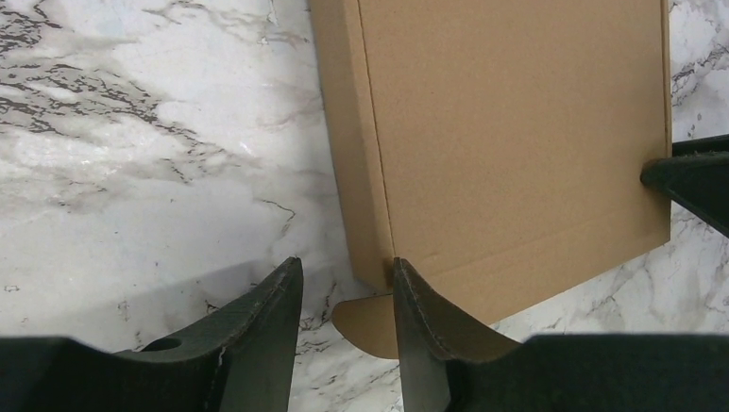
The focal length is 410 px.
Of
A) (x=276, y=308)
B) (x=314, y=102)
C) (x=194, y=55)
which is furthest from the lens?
(x=314, y=102)

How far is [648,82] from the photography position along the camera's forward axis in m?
0.225

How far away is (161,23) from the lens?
14.2 cm

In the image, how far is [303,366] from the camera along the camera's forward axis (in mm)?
171

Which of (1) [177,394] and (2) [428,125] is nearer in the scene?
(1) [177,394]

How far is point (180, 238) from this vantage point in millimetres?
147

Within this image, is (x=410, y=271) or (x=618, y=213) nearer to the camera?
(x=410, y=271)

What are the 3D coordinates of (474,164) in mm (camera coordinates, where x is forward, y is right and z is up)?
(171, 46, 17)

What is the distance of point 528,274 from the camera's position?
192 millimetres

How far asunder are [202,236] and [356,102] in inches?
2.94

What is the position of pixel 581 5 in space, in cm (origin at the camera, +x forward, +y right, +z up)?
(19.9, 10.5, 9.8)

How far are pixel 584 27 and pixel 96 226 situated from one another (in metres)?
0.228

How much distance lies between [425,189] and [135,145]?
0.345 ft

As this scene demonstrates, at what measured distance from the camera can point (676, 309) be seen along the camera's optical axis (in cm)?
30.9

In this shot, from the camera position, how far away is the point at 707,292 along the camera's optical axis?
1.087 ft

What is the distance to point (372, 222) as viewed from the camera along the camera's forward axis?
0.507 ft

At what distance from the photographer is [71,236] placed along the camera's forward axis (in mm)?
132

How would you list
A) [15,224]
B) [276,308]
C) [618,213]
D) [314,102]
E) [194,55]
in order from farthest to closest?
1. [618,213]
2. [314,102]
3. [194,55]
4. [15,224]
5. [276,308]

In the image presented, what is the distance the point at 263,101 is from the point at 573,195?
15.4 centimetres

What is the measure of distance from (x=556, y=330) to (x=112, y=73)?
0.258 m

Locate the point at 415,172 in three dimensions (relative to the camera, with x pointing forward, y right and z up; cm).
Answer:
(15.8, 1.9, 1.3)

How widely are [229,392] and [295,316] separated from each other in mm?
59

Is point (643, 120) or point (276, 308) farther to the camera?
point (643, 120)
